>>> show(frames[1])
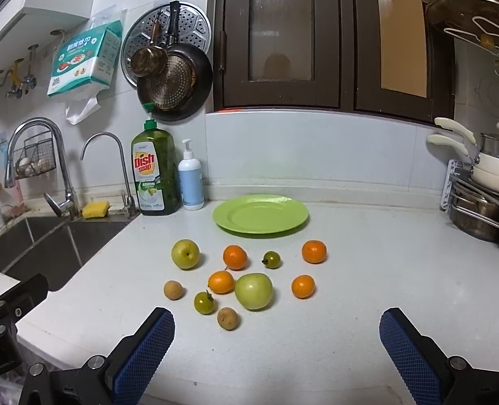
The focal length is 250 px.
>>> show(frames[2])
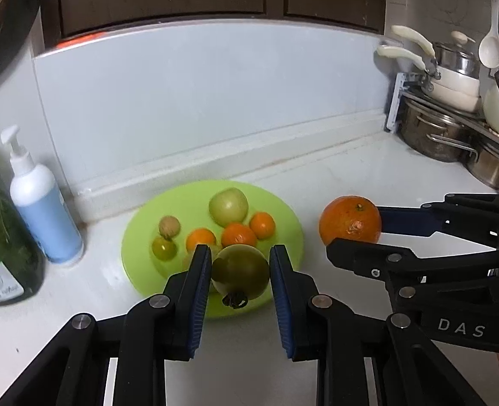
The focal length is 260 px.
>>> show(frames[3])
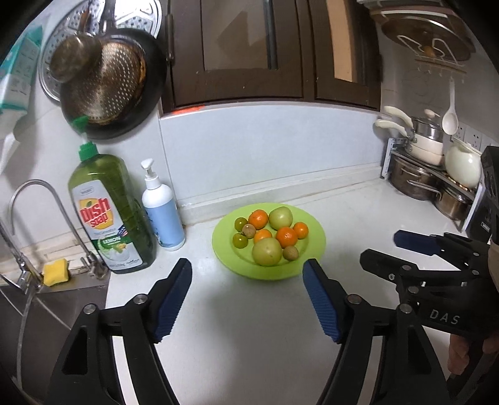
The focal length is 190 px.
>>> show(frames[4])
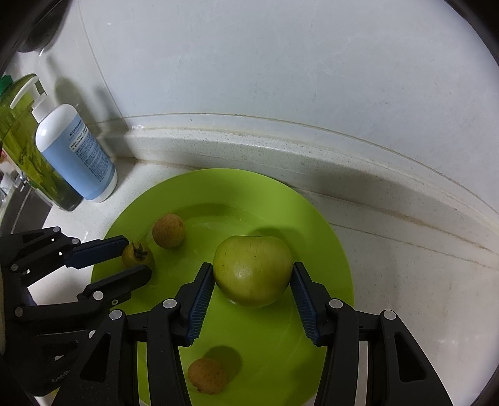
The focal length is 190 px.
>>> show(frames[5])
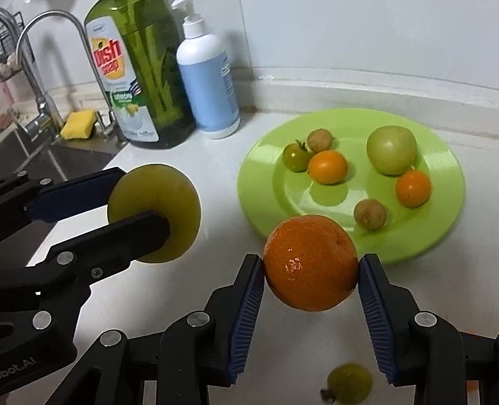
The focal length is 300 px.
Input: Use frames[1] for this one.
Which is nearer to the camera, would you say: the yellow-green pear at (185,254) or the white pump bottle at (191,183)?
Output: The yellow-green pear.
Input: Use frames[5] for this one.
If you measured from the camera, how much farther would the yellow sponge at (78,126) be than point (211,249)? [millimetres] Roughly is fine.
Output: 264 mm.
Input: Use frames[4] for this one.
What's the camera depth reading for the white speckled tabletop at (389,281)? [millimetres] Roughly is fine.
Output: 131 mm.
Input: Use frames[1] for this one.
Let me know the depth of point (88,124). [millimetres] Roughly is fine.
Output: 697 mm.
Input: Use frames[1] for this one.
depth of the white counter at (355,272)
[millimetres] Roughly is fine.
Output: 370 mm.
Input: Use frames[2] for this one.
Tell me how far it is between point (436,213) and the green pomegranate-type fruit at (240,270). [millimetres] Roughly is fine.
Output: 132 mm.
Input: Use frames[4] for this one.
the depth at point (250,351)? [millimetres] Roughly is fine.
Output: 112 mm.
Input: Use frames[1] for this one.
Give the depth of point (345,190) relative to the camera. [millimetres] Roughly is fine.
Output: 648 mm.
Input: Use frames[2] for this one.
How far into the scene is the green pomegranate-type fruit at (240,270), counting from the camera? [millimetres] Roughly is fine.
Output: 112 mm.
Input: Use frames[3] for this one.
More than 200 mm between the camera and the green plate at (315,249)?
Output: Yes.
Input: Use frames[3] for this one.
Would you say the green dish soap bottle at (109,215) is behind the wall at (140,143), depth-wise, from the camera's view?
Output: No.
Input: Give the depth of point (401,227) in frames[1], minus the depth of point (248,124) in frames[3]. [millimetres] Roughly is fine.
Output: 136 mm.
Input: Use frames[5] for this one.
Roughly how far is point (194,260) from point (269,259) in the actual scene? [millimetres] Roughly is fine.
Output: 162 mm.
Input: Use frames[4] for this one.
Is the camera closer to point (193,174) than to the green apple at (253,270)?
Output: No.
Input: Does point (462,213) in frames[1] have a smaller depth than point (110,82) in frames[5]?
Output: No.
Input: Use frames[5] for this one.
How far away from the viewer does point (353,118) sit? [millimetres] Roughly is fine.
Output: 333 mm.
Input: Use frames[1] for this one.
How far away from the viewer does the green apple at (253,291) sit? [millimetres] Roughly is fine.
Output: 293 mm.
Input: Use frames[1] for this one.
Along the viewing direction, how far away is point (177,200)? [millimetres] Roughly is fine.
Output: 654 mm.
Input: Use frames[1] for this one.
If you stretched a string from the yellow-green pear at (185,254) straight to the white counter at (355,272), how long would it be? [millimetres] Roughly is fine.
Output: 278 mm.
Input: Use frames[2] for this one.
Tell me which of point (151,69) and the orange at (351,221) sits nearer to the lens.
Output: The orange at (351,221).
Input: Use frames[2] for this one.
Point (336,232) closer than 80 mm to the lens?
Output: No.
